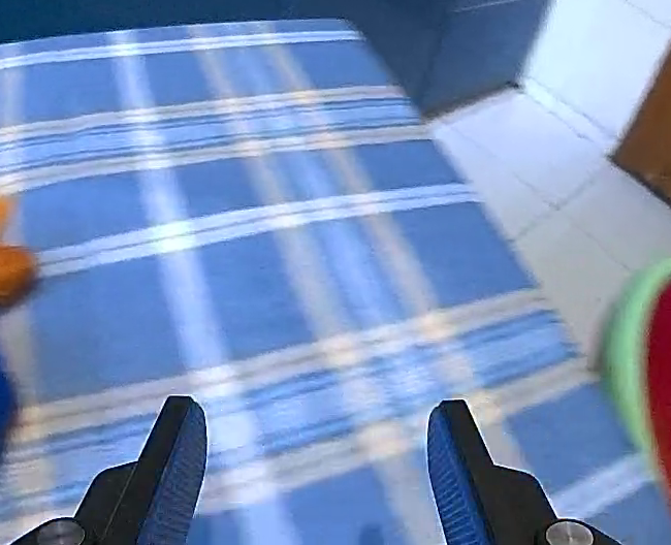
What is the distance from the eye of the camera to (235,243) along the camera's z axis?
25.5 cm

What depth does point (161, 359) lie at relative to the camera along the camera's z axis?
21.4 centimetres

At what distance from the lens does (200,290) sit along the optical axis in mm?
236

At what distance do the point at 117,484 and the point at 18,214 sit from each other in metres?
0.190

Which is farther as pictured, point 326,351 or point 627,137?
point 627,137

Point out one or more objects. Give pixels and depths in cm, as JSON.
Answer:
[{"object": "checked tablecloth", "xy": [255, 204], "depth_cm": 26.9}]

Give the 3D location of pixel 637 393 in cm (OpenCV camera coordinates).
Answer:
(13.2, 5.4, 25.3)

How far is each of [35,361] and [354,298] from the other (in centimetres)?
12.2

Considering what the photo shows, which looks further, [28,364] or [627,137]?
[627,137]

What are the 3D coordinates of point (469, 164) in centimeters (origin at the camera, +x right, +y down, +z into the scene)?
(26.8, -21.4, 124.3)

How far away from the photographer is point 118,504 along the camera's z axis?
0.085 meters

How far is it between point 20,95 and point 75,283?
0.431 ft

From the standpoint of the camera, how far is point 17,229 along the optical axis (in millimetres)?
236

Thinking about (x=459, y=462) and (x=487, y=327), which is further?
(x=487, y=327)

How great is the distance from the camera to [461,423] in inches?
4.30

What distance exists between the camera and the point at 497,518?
3.30 inches

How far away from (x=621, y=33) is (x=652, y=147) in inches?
10.06

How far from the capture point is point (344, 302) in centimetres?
24.5
